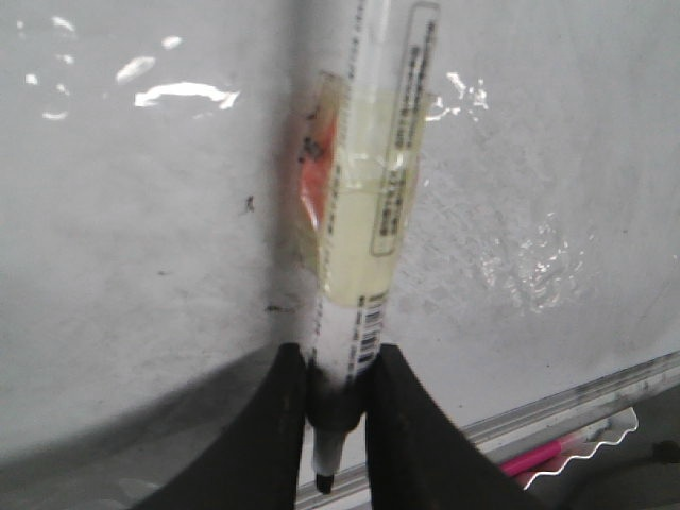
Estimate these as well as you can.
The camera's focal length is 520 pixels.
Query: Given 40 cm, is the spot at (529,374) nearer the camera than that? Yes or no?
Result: Yes.
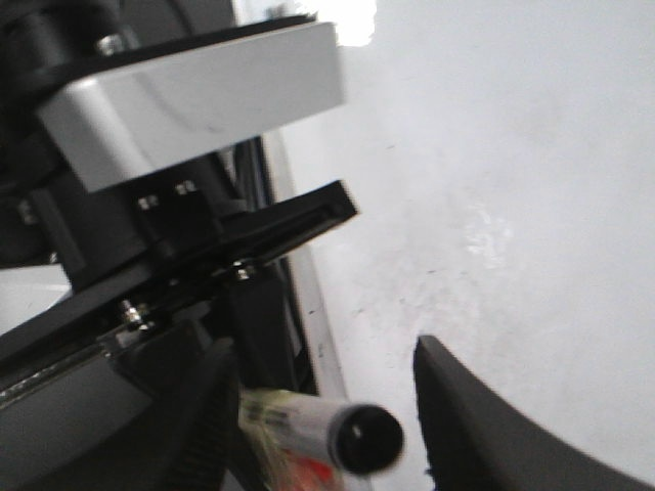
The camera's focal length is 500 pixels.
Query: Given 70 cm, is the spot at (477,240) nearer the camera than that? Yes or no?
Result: Yes.
